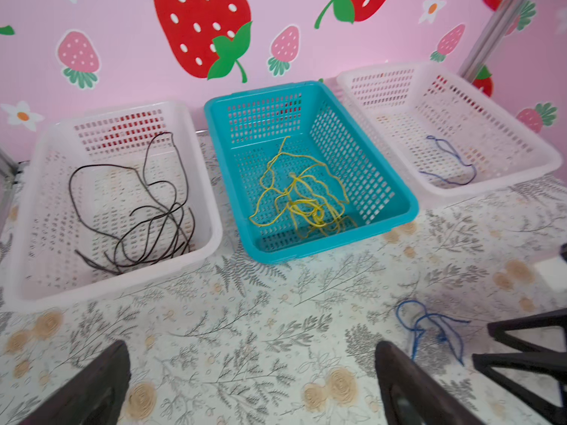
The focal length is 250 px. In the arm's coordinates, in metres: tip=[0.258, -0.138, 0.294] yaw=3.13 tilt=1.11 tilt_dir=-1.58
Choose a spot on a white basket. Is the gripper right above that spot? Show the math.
White basket: at (50, 278)
Spot straight below the gripper: (254, 398)
Error right in the picture ≈ -0.281 m
Error up in the picture ≈ 0.128 m
Picture right, in the arm's axes = (cos(yaw), sin(yaw)) = (cos(3.13), sin(3.13)) = (-1.000, 0.012)
Picture up, in the arm's axes = (-sin(yaw), cos(yaw)) = (-0.012, -1.000)
Move = error right * picture right + error up * picture up = -0.281 * (-1.000, 0.012) + 0.128 * (-0.012, -1.000) = (0.279, -0.131) m
Target = tip + move = (0.258, -0.138) + (0.279, -0.131) = (0.537, -0.269) m
Length of the move = sqrt(0.279^2 + (-0.131)^2) = 0.308 m
Lined up (within 0.02 m)? 0.308 >= 0.02, so no
